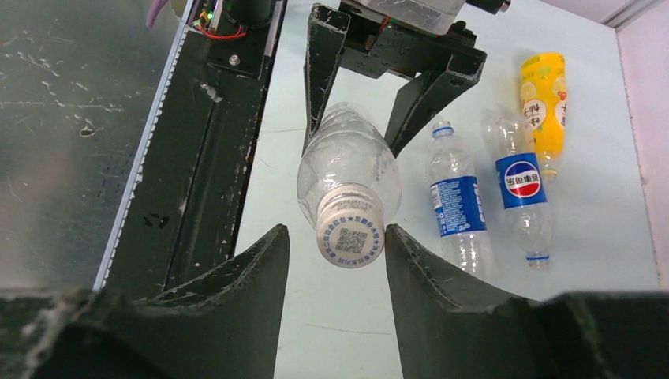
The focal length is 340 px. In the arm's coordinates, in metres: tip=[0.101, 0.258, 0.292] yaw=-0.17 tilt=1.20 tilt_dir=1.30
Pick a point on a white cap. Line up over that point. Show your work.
White cap: pixel (351, 234)
Spot straight below the gripper: (335, 230)
Error right in the picture ≈ 0.004 m
Error up in the picture ≈ -0.002 m
Picture right, in the arm's axes = (cos(yaw), sin(yaw)) = (cos(-0.17), sin(-0.17)) = (0.986, -0.169)
Picture up, in the arm's axes = (-sin(yaw), cos(yaw)) = (0.169, 0.986)
Move = error right · picture right + error up · picture up = 0.004 · (0.986, -0.169) + (-0.002) · (0.169, 0.986) = (0.004, -0.003) m
Goal = tip + move = (0.101, 0.258) + (0.004, -0.003) = (0.105, 0.255) m
Distance to move = √(0.004² + (-0.003)²) = 0.005 m
Lined up already (within 0.02 m)? 0.005 < 0.02, so yes
